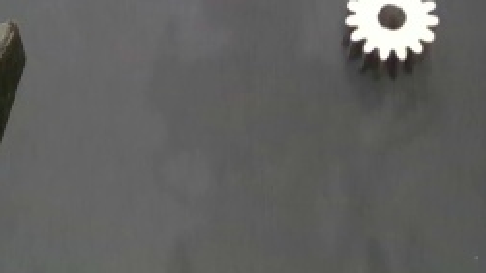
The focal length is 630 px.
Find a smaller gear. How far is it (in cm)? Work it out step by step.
Location: (394, 20)
Edge pixels: (345, 19), (438, 19)
Size in pixels = 438 − 345 = 93 px
Real size ≈ 5.1 cm
Distance = focal length × real size / size in pixels = 630 × 5.1 / 93 = 34.5 cm
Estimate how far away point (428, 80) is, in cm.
37.0
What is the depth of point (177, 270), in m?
0.352
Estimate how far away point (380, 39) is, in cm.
34.9
